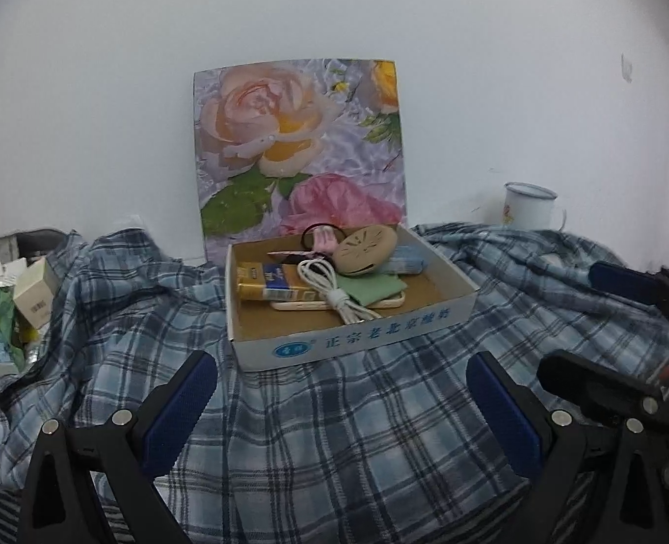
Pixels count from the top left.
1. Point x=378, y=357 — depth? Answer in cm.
Maybe 25.3cm.
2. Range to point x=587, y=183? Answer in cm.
60.0cm.
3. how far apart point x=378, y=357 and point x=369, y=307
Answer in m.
Looks like 0.072m.
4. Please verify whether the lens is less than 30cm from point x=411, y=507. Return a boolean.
True
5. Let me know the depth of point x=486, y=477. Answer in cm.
I'd estimate 14.6cm.
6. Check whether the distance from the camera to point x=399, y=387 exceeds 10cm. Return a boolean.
True
